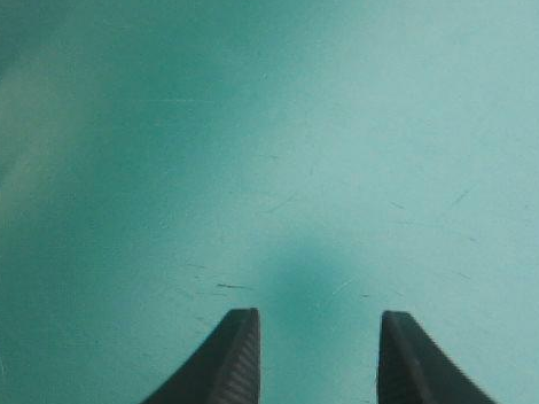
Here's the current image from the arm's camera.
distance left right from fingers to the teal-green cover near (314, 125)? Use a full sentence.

The lateral offset of the teal-green cover near (314, 125) from the gripper fingertips is 1 mm left.

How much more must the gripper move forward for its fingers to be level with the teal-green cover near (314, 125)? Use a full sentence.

Measured along the approach axis, the fingertips are short of the teal-green cover near (314, 125) by 228 mm.

